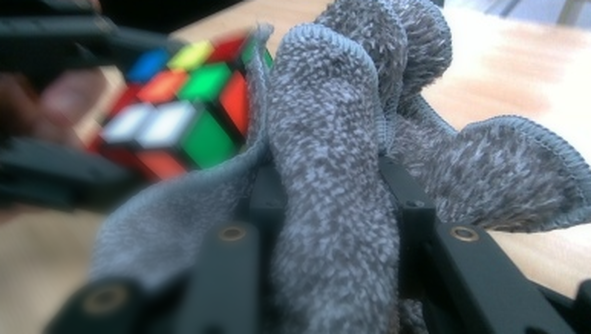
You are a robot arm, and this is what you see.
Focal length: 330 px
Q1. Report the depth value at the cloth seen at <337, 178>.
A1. 7.4 centimeters.

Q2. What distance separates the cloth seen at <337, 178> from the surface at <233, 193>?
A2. 3.2 centimeters.

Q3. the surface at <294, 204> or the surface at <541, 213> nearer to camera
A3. The surface at <294, 204>.

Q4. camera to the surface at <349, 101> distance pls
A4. 8.5 centimeters.

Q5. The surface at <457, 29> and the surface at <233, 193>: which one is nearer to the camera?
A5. The surface at <233, 193>.

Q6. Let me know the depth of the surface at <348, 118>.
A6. 8.2 centimeters.

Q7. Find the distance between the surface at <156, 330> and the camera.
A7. 6.2 centimeters.

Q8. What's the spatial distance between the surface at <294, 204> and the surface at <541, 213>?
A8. 8.0 centimeters.

